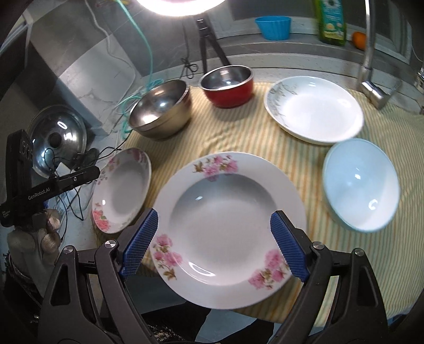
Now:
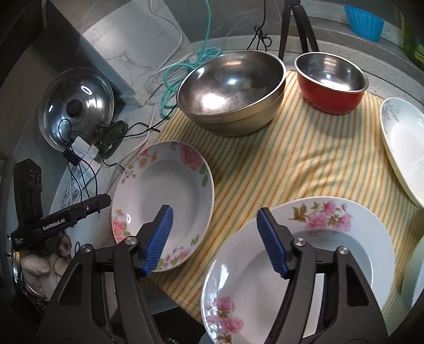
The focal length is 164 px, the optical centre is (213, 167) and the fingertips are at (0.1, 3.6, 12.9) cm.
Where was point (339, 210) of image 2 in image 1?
[225, 159]
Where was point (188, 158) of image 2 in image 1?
[138, 156]
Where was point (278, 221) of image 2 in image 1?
[185, 175]
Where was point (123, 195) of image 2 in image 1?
[100, 193]
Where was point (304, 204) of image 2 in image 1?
[201, 161]
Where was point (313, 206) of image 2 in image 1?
[206, 161]
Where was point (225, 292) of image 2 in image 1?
[162, 231]
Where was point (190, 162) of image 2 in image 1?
[139, 158]
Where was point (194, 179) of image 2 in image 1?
[142, 167]
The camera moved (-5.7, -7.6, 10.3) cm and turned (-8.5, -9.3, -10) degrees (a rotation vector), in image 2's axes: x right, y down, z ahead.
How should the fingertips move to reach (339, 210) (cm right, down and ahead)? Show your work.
In image 1: (225, 159)
Lens distortion: too large to triangulate
Estimated depth ≈ 11.1 cm
Right of the camera ≈ 11.4 cm
Down from the camera ≈ 3.9 cm
From the fingertips = (right, down, depth) - fingertips = (11.4, 3.9, 11.1) - (0.1, 3.6, 12.9) = (11.3, 0.3, -1.8) cm
Between the fingers? no
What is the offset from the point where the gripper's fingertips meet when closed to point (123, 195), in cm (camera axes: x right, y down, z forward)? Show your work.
In image 1: (100, 193)
Lens distortion: large, but it has little effect on this depth
Without the rotation = (100, 193) rotated by (8.5, 9.3, 10) degrees = (135, 151)
Shift in y = 151 - 195 = -44 px
Pixels from centre = 151 - 167 = -16 px
Depth = (focal length × move down - pixels from centre × move ahead) / shift = (164 × (-7.6) - (-16) × 10.3) / (-44) = (-1246.4 - (-164.8)) / (-44) = -1081.6 / (-44) = 24.6 cm
Right of the camera ≈ -15.2 cm
Down from the camera ≈ 4.8 cm
From the fingertips = (right, down, depth) - fingertips = (-15.2, 4.8, 24.6) - (0.1, 3.6, 12.9) = (-15.3, 1.2, 11.7) cm
Between the fingers? no
